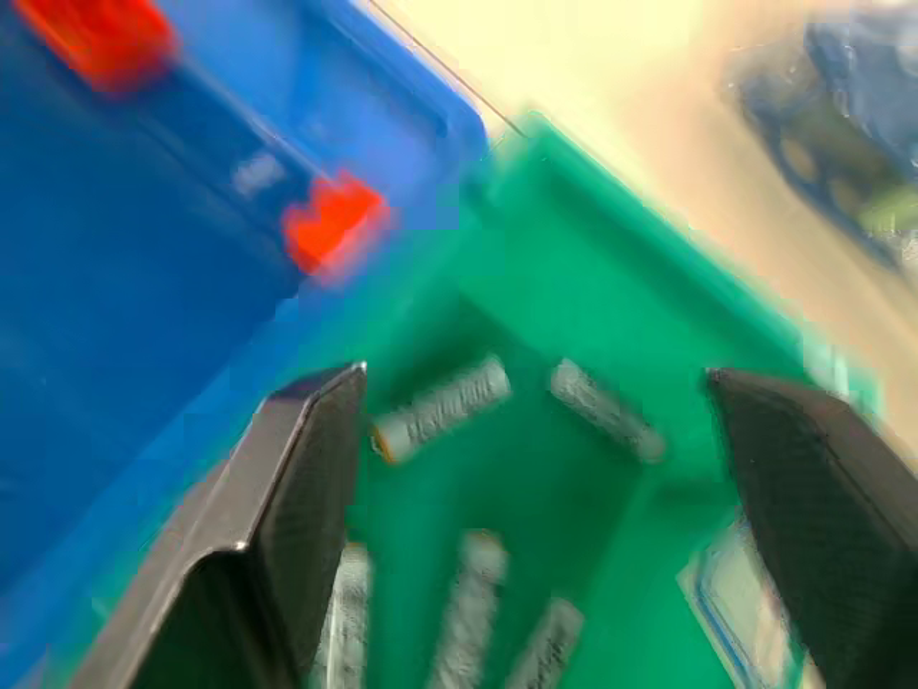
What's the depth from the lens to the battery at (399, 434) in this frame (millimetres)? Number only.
171
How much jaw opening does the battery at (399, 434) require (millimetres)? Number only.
14
